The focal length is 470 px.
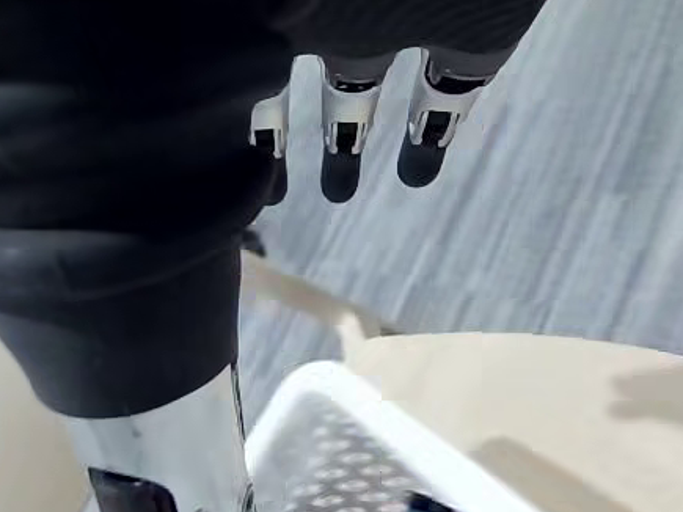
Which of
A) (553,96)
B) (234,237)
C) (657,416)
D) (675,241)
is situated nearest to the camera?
(234,237)

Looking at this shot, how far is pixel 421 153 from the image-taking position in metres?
0.175

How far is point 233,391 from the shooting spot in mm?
71

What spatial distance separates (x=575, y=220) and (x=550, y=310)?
0.151 metres

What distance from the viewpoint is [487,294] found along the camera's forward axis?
32.48 inches

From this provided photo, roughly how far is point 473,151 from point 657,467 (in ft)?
2.949

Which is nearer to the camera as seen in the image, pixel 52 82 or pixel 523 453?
pixel 52 82

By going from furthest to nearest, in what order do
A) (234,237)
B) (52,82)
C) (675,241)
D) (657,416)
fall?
(675,241) > (657,416) > (234,237) > (52,82)

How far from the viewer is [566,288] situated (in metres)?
0.752

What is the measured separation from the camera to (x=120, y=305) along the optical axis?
0.052m

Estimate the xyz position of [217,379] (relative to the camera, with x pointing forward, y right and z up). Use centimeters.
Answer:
(6.6, -1.8, -1.8)

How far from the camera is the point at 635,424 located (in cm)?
17.1

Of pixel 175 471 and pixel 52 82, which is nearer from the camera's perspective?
pixel 52 82

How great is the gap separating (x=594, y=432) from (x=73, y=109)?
0.192 metres

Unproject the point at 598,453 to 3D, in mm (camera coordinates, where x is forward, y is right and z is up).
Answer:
(171, 87, -68)

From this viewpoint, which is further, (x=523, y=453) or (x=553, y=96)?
(x=553, y=96)

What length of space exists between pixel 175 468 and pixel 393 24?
7.6 cm

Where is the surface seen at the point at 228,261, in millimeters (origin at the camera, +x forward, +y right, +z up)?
(62, -15, -1)

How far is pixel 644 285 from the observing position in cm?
68.7

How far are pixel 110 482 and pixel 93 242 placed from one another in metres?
0.040

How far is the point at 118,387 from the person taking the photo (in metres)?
0.057

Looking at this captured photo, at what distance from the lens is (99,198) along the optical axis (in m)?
0.048
